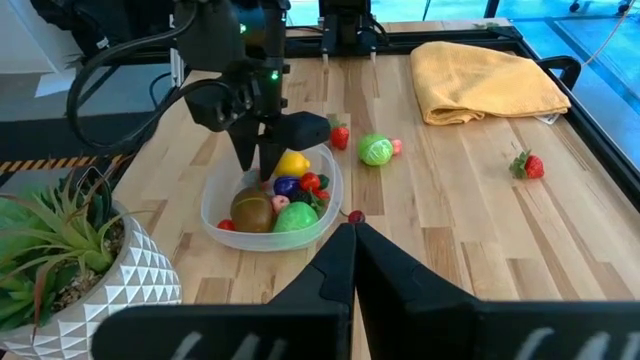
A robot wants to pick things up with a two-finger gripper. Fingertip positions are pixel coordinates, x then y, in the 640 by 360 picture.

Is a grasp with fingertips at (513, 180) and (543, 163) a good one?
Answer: Yes

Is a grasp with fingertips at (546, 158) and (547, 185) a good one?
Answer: No

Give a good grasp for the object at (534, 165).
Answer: [[501, 157], [552, 184]]

